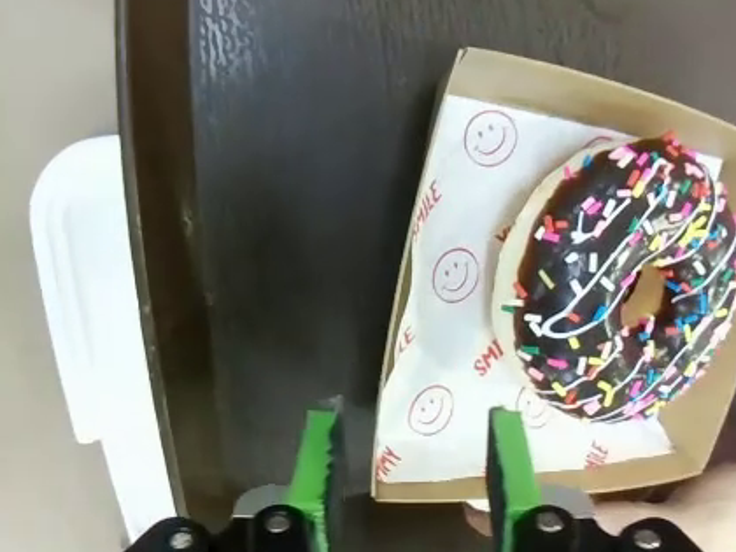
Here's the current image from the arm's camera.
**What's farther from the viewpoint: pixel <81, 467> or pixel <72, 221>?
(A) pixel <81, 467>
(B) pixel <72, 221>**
(A) pixel <81, 467>

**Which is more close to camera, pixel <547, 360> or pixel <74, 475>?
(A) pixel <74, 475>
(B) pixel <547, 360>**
(B) pixel <547, 360>

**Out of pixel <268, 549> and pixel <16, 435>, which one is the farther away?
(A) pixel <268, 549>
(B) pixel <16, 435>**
(B) pixel <16, 435>

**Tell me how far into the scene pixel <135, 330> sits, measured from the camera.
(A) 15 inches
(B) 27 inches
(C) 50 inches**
(A) 15 inches

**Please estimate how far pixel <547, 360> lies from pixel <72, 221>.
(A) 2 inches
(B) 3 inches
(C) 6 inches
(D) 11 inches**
(D) 11 inches

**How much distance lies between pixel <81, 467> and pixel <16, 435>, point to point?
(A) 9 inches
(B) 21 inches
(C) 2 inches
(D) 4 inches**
(C) 2 inches

